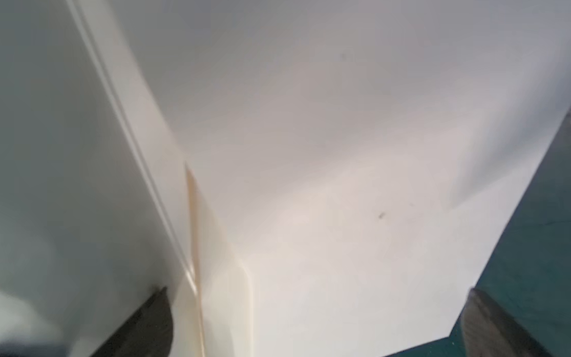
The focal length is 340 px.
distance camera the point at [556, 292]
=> 14.5 cm
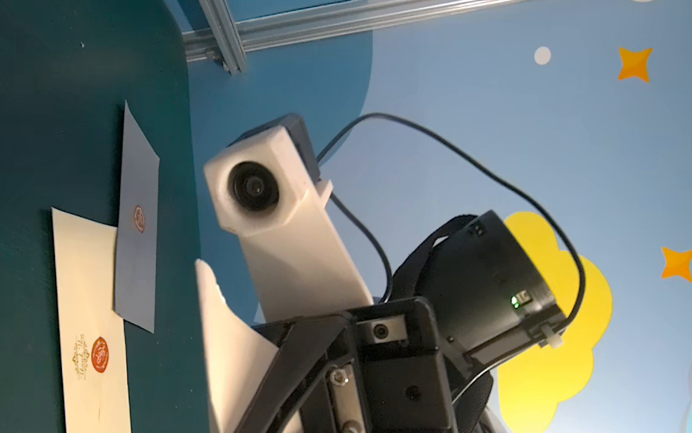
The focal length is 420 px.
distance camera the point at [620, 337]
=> 78.1 cm
